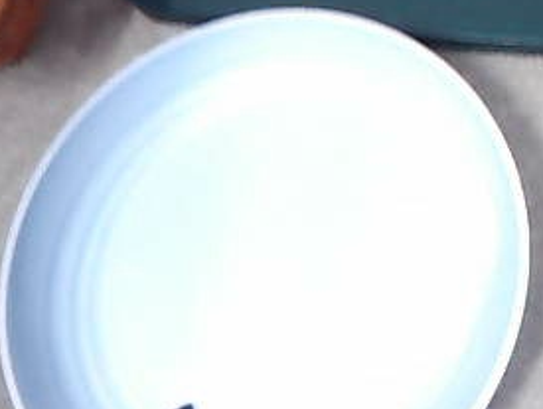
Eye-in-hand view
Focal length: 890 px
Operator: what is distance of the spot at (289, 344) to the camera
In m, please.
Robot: 0.327
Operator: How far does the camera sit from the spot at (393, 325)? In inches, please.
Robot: 12.4
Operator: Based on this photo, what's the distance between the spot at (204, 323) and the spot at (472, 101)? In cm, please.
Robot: 13.0
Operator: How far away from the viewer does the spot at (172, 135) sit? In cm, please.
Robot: 37.6
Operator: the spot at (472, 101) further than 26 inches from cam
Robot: No.
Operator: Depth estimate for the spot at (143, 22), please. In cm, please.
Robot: 40.0
